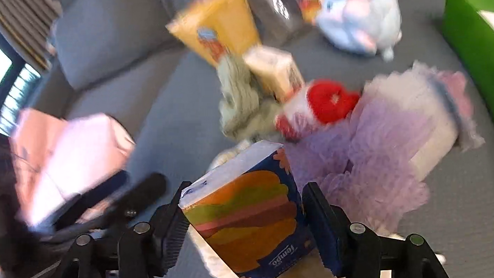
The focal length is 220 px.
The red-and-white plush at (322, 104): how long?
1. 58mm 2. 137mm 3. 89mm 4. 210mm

1

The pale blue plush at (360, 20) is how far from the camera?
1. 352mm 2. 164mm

2

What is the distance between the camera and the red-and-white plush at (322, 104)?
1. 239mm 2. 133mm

2

